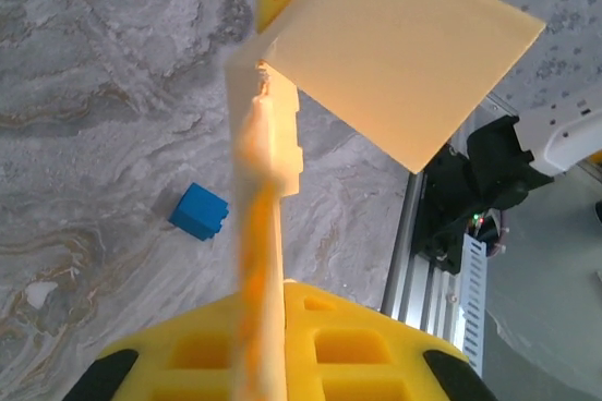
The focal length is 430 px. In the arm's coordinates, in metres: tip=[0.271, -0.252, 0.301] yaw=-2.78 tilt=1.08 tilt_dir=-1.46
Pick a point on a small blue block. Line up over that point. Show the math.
Small blue block: pixel (199, 214)
Spot straight below the gripper: (116, 389)
Gap right in the image ≈ 0.041 m
Gap up in the image ≈ 0.135 m
Image right, in the arm's axes = (cos(yaw), sin(yaw)) = (cos(-2.78), sin(-2.78)) = (-0.935, -0.354)
Image up, in the arm's axes = (-sin(yaw), cos(yaw)) = (0.354, -0.935)
Move = gap right · image right + gap up · image up = 0.041 · (-0.935, -0.354) + 0.135 · (0.354, -0.935) = (0.009, -0.141) m
New position = tip + move = (0.271, -0.252) + (0.009, -0.141) = (0.280, -0.393) m
Length of the move = √(0.009² + (-0.141)²) = 0.141 m
Lined up before moving (within 0.02 m)? 0.141 ≥ 0.02, so no
